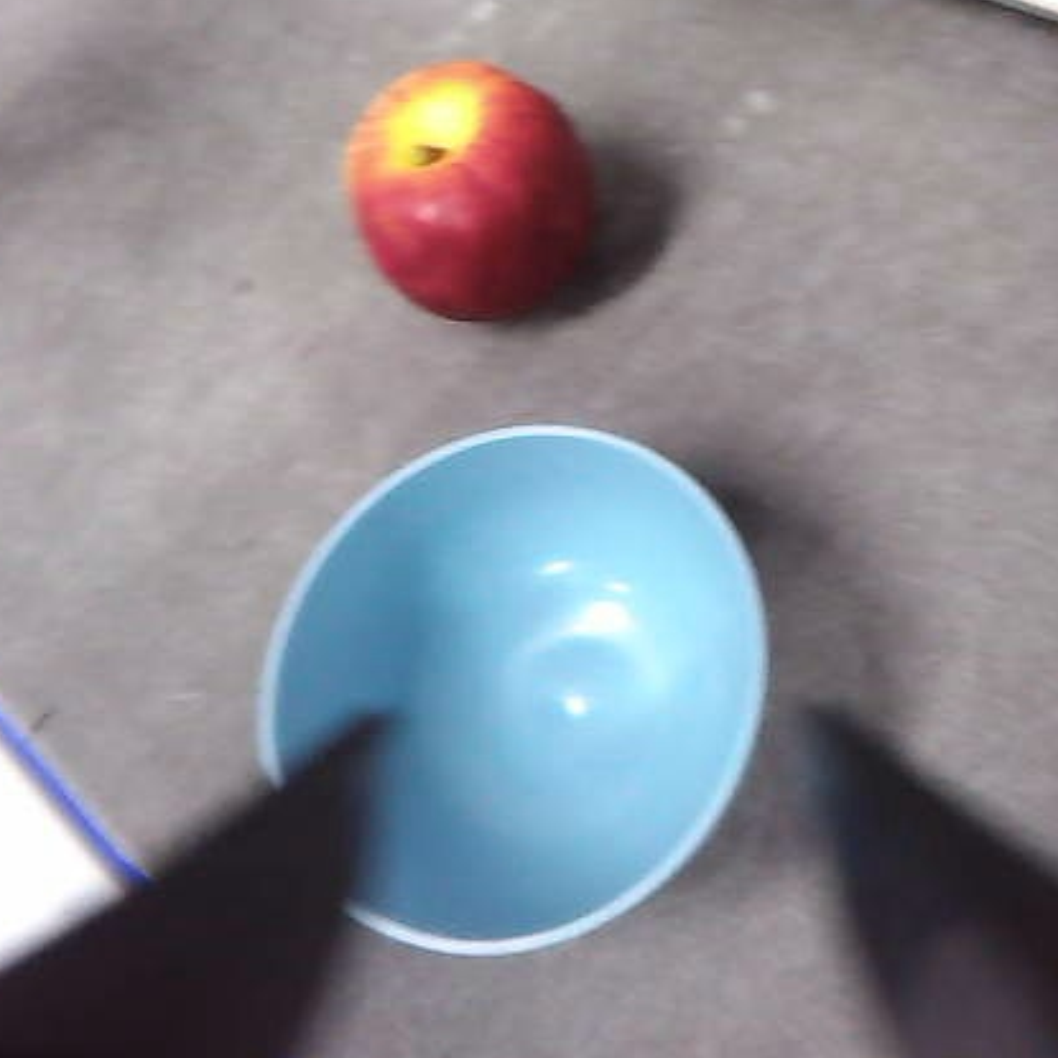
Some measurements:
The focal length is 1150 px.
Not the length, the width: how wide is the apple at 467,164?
2.7 inches.
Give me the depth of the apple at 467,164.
12.7 inches.
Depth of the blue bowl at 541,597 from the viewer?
12.3 inches.
